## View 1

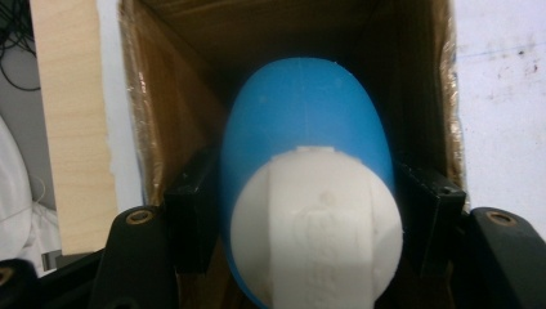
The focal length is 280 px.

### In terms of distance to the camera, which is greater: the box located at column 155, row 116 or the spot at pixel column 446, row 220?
The box located at column 155, row 116.

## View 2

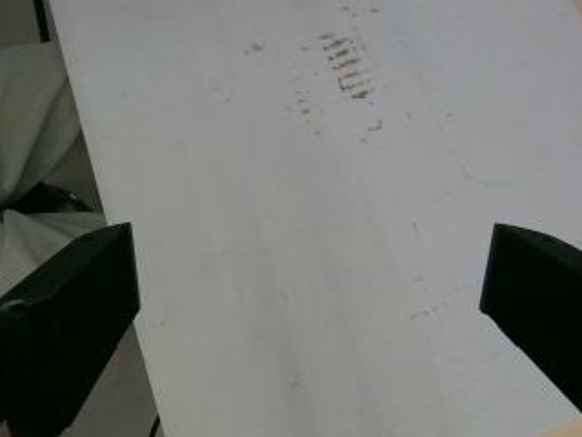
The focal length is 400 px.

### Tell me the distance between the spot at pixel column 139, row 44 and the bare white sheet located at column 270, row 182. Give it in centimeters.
~16.9 centimetres.

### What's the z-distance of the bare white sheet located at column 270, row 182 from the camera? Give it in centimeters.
~32.8 centimetres.

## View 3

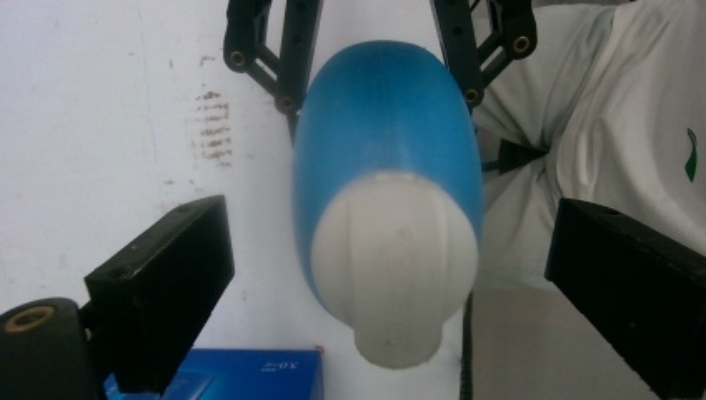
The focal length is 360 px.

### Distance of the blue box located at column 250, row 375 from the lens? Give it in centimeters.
~33.1 centimetres.

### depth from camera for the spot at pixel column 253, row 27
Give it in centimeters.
~11.8 centimetres.

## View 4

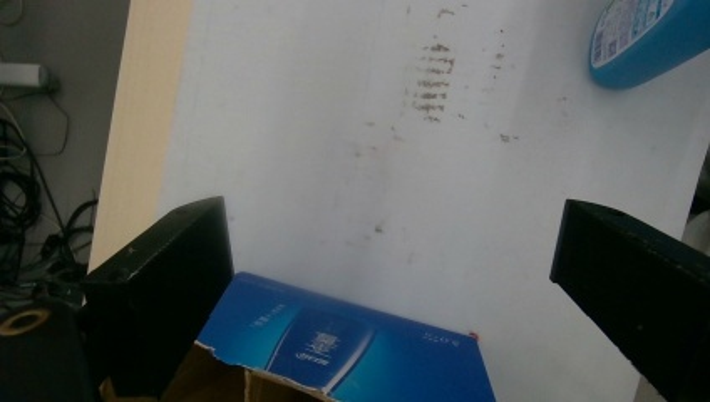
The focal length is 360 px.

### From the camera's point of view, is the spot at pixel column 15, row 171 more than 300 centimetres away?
No.

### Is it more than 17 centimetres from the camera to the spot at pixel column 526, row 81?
Yes.

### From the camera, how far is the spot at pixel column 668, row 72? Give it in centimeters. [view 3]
~37.7 centimetres.

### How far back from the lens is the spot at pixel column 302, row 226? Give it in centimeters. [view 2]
~32.3 centimetres.

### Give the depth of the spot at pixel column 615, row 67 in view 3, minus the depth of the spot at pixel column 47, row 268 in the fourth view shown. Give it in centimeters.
-84.1 centimetres.

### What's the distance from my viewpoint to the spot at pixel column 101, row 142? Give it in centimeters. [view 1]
~28.6 centimetres.

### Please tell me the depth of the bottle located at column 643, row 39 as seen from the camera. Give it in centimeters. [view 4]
~23.5 centimetres.

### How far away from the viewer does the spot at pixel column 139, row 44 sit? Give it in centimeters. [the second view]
~33.8 centimetres.

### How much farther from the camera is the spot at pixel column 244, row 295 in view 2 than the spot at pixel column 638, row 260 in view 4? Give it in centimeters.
23.3 centimetres.

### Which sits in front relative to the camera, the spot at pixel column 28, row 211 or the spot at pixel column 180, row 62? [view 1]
The spot at pixel column 180, row 62.

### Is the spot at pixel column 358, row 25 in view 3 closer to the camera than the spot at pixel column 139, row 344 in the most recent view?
No.

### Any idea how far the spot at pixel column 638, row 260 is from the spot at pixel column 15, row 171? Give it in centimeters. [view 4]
~172.2 centimetres.

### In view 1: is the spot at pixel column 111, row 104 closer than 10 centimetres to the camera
No.

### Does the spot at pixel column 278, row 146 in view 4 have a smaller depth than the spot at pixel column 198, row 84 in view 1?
No.

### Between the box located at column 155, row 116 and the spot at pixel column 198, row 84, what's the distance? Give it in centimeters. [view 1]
~3.9 centimetres.

